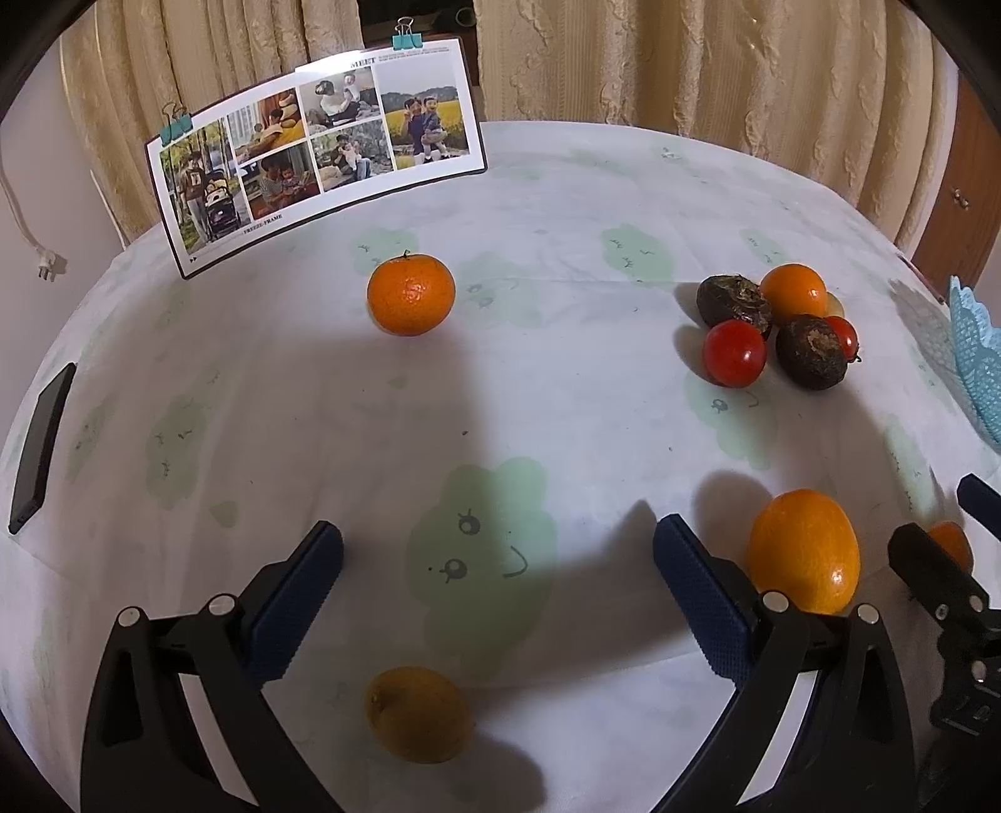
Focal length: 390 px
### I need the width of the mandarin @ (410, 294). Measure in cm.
roughly 4.0 cm

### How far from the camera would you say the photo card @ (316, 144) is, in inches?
9.2 in.

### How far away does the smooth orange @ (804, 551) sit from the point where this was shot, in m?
I'd estimate 0.078 m.

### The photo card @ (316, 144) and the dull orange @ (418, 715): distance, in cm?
That's roughly 35.8 cm.

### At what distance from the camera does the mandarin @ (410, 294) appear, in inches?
Its depth is about 5.9 in.

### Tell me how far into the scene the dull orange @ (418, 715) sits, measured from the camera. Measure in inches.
Roughly 2.7 in.

